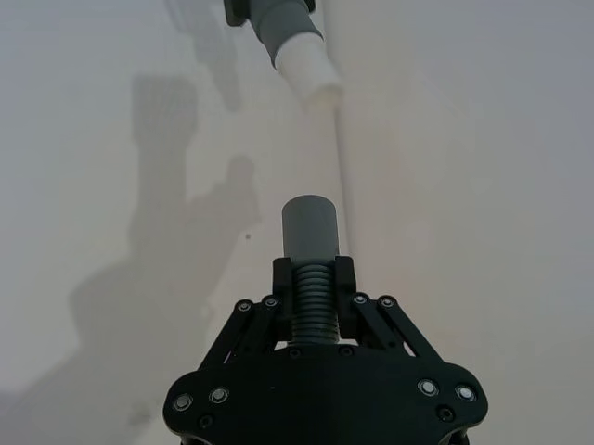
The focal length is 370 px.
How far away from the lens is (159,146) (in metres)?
0.32

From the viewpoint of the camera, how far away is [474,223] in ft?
1.23

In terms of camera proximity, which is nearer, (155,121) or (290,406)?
(290,406)

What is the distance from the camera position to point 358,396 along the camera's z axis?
10.0cm

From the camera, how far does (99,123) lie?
29.4 centimetres

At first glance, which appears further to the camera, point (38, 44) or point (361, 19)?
point (361, 19)

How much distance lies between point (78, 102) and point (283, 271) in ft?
0.78

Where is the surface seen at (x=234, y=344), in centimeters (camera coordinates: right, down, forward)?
(-2.3, 4.5, 13.5)

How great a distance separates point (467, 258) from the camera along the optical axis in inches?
14.89

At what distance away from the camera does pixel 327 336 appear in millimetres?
153

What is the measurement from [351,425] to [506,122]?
347 millimetres

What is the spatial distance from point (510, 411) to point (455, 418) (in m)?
0.31

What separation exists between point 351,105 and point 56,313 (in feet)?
1.25

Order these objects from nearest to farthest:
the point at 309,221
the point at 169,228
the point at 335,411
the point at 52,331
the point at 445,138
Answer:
the point at 335,411 → the point at 309,221 → the point at 52,331 → the point at 169,228 → the point at 445,138

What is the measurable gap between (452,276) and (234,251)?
232mm

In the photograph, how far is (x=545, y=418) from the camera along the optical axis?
31.5 centimetres

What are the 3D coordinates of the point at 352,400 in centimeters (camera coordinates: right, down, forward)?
(1.5, 4.9, 9.9)

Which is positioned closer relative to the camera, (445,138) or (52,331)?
(52,331)

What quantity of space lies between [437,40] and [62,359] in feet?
1.50

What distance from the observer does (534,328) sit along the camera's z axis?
32.6 cm

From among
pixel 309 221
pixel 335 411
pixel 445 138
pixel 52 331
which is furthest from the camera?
pixel 445 138

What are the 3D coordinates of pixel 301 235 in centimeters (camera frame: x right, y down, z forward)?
(0.3, 0.6, 17.5)

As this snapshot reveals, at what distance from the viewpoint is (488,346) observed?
1.170 ft
